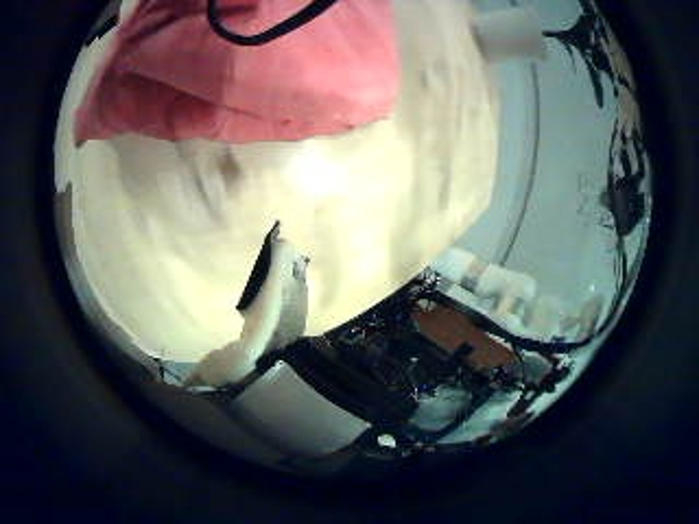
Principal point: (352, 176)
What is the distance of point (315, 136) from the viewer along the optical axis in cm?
14.0

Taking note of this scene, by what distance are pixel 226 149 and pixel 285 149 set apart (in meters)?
0.051

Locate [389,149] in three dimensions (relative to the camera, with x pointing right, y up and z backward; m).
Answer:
(0.047, 0.034, -0.202)

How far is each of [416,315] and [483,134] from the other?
1556mm

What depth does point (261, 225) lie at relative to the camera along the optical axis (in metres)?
0.140

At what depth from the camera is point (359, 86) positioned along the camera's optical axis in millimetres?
104

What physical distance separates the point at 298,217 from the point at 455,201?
34.6 centimetres

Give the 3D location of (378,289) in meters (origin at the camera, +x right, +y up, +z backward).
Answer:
(0.049, -0.205, -0.263)

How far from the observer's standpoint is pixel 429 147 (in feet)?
0.802

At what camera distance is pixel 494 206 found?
879 millimetres

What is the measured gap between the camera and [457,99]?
0.885ft

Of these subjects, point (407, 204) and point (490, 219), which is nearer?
point (407, 204)

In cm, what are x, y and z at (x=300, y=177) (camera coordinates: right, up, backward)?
(-4.9, -0.1, -15.2)

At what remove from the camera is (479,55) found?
12.42 inches

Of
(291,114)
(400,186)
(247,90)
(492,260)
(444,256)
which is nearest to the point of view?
(247,90)

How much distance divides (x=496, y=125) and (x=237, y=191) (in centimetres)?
72.3

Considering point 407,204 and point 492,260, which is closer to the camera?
point 407,204

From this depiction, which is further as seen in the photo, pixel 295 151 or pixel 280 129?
pixel 295 151

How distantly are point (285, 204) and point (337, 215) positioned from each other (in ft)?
0.197

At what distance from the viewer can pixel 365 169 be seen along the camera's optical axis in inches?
7.45

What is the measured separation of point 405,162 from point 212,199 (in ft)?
0.734

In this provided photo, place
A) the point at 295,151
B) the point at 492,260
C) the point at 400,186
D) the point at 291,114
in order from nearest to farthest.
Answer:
1. the point at 291,114
2. the point at 295,151
3. the point at 400,186
4. the point at 492,260

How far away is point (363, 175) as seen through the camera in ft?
0.622
